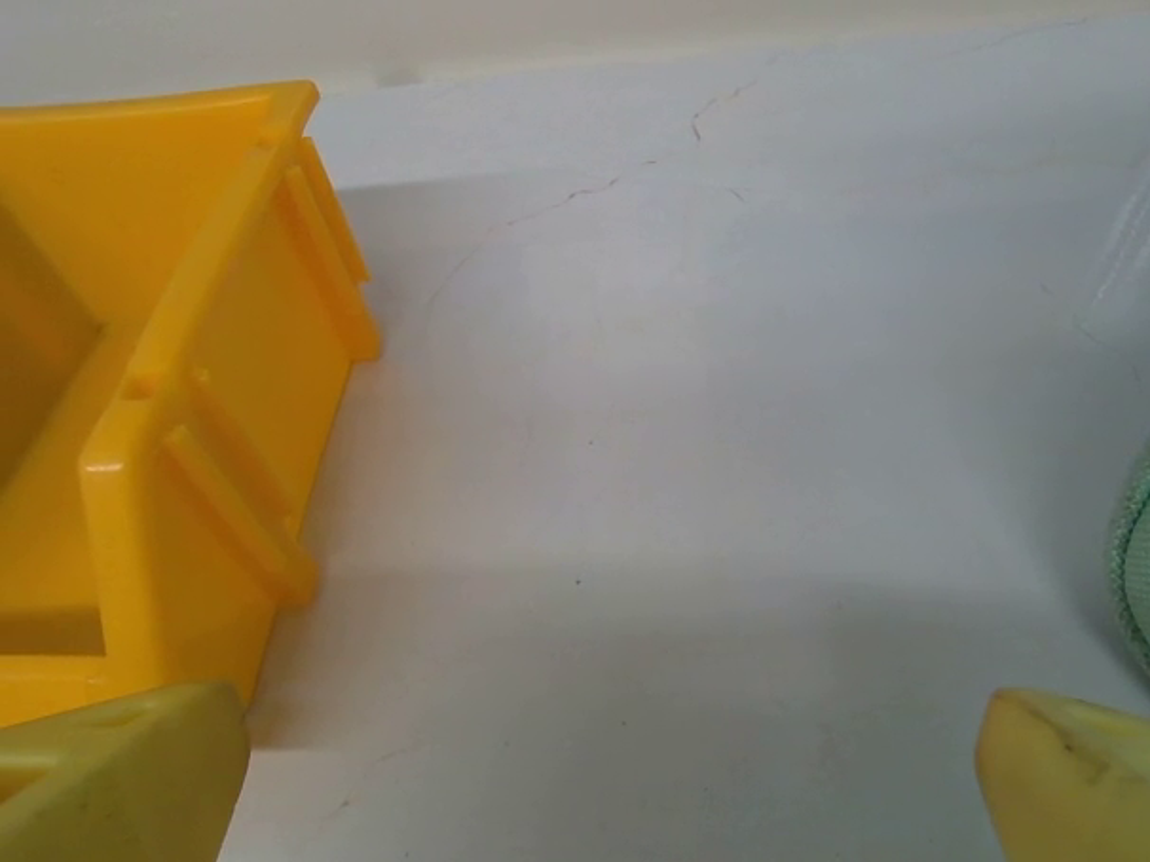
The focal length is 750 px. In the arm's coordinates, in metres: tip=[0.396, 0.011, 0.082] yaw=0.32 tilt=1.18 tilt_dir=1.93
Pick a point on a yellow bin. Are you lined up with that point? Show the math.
Yellow bin: at (186, 323)
Spot straight below the gripper: (646, 855)
Offset right in the image: about -0.084 m
Offset up in the image: about 0.078 m
Image right, in the arm's axes = (cos(yaw), sin(yaw)) = (cos(0.32), sin(0.32)) = (0.949, 0.315)
Image up, in the arm's axes = (-sin(yaw), cos(yaw)) = (-0.315, 0.949)
Move = offset right * image right + offset up * image up = -0.084 * (0.949, 0.315) + 0.078 * (-0.315, 0.949) = (-0.104, 0.048) m
New position = tip + move = (0.396, 0.011) + (-0.104, 0.048) = (0.292, 0.059) m
Length of the move = sqrt((-0.104)^2 + 0.048^2) = 0.115 m
Lined up (within 0.02 m)? 0.115 >= 0.02, so no
